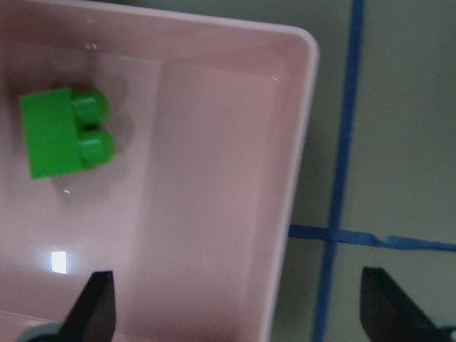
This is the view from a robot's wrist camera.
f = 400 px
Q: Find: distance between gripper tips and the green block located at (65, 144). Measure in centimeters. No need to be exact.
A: Around 18 cm.
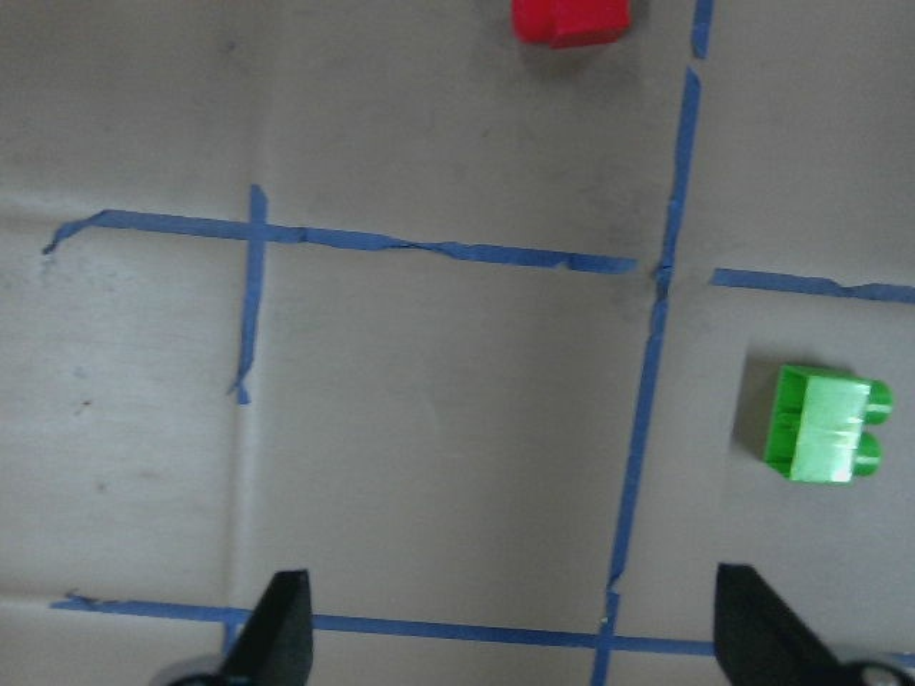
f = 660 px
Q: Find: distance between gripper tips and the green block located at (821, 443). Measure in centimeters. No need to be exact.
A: Around 29 cm.
